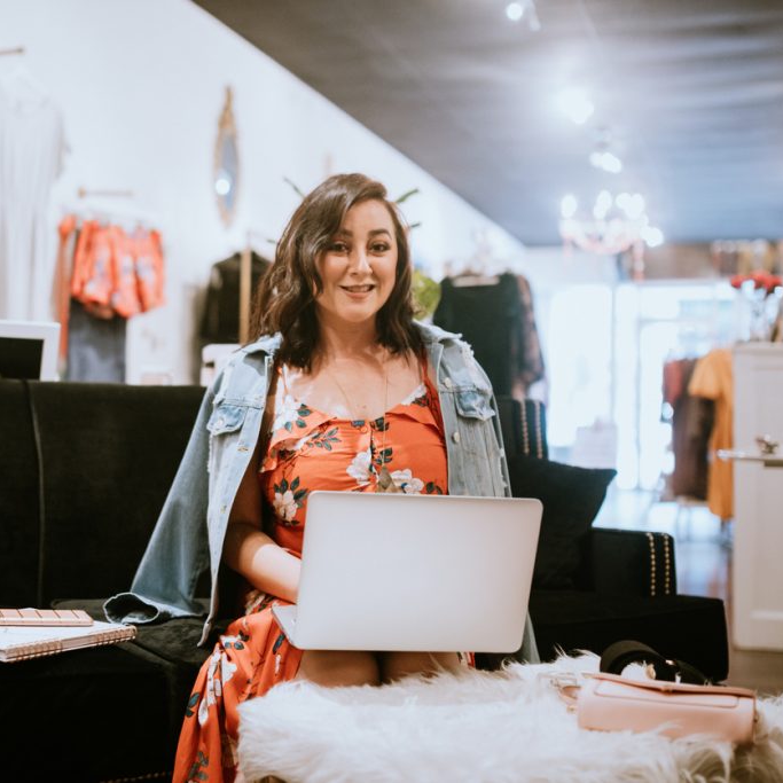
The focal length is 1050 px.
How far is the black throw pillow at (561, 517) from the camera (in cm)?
291.4
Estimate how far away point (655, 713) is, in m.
1.27
